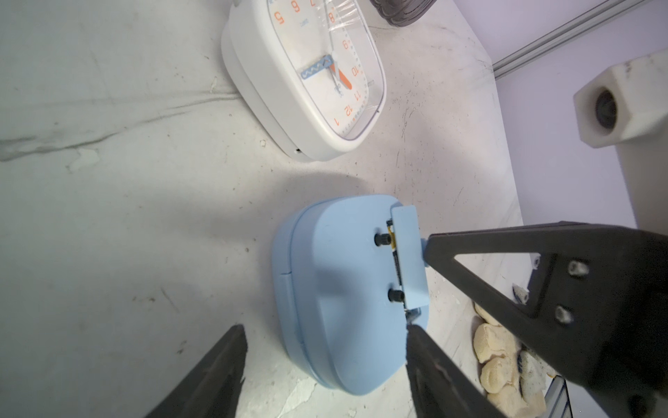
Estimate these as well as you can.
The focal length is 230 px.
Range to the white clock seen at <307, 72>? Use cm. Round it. 12 cm, roughly.
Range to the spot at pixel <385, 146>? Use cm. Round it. 22 cm, roughly.
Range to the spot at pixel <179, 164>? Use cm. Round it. 11 cm, roughly.
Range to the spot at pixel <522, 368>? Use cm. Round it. 31 cm, roughly.
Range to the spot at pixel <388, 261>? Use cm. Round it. 13 cm, roughly.
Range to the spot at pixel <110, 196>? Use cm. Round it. 9 cm, roughly.
